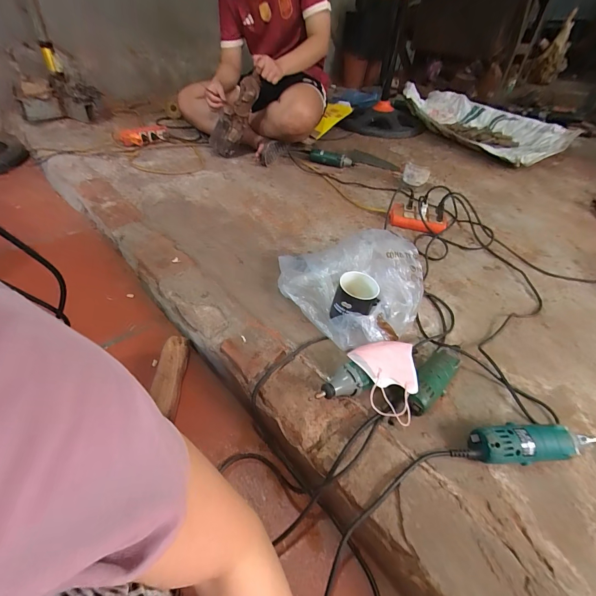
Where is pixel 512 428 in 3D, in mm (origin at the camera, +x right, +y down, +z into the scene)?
(328, 201, 476)

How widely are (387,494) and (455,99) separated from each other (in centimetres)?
262.8

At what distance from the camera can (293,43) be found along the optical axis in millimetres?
1541

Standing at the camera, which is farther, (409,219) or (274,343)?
(409,219)

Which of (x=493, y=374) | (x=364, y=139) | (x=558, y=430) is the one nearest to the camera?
(x=558, y=430)

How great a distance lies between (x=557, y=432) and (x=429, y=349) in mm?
233

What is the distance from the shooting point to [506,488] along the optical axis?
0.453 meters

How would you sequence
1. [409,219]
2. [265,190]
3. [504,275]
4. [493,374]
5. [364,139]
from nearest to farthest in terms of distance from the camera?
[493,374]
[504,275]
[409,219]
[265,190]
[364,139]

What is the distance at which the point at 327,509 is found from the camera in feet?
1.550

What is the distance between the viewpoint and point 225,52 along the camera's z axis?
143.8 cm

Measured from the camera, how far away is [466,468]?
18.12 inches

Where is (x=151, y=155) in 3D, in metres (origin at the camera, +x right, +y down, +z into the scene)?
(-0.580, -0.563, 1.227)

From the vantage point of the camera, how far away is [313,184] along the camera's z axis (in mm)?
1196

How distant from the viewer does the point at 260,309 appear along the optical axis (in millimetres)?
652

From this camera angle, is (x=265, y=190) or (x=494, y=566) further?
(x=265, y=190)

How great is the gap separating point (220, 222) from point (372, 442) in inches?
29.06

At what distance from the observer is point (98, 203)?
943mm

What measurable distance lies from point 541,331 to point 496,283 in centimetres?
17.6

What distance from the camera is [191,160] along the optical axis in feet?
3.996

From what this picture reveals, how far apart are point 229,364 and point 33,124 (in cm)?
154.7

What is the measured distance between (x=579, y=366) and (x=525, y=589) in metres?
0.490

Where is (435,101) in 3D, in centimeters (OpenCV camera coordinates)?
(99.1, -141.2, 223.2)

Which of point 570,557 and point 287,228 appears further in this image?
point 287,228
